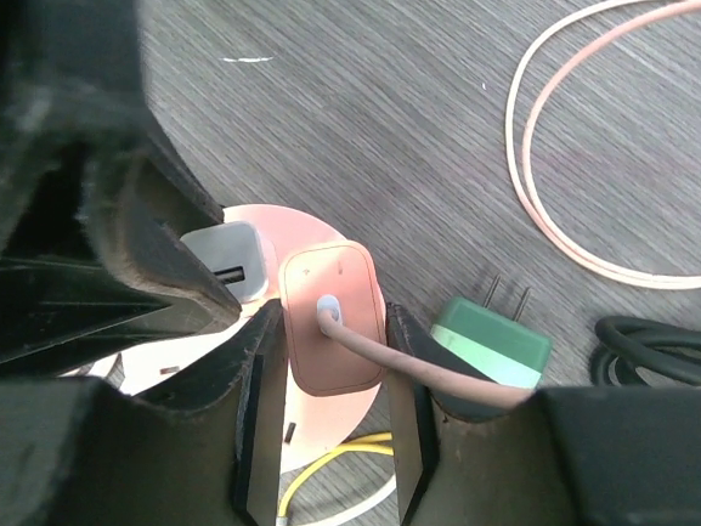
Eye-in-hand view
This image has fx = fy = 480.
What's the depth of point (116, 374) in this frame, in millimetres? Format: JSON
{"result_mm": 206}
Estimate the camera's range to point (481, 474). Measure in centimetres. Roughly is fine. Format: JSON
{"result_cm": 5}
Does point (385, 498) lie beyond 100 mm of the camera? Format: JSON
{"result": true}
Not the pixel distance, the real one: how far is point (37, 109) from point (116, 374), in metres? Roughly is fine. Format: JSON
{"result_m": 0.20}
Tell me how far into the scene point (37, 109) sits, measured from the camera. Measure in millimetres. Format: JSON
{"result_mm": 36}
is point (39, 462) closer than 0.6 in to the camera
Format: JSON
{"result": false}
